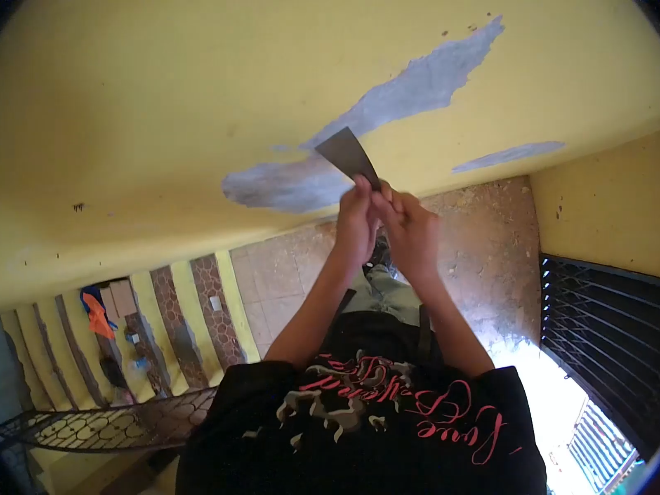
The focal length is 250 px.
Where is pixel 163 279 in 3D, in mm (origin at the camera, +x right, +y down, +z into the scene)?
(-1335, 264, 1700)

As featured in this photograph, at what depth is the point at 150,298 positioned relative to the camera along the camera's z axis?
5.295 feet

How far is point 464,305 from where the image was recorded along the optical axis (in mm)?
1697

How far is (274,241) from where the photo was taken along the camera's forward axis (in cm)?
198.3

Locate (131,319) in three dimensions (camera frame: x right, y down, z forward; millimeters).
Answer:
(-1599, 590, 1512)

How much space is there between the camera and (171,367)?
65.26 inches

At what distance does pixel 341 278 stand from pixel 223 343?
193.4 cm

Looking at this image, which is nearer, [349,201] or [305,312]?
[349,201]

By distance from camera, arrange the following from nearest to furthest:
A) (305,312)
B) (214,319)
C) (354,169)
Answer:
(354,169)
(305,312)
(214,319)

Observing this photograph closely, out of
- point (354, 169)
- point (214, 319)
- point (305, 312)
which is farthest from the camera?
point (214, 319)

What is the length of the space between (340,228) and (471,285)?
177.9 centimetres

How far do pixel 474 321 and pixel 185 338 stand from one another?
2288mm

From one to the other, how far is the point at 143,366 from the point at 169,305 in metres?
0.613

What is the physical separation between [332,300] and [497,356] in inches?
86.11

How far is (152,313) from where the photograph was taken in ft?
5.301

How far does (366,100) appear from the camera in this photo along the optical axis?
0.200 metres

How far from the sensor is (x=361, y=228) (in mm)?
316

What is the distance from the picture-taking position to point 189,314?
1.725m

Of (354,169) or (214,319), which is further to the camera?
(214,319)

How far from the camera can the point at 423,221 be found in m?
0.298

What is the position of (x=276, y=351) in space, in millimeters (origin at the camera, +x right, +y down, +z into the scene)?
(-85, 168, 380)

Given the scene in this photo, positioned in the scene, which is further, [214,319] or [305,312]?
[214,319]

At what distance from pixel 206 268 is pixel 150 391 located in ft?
4.162
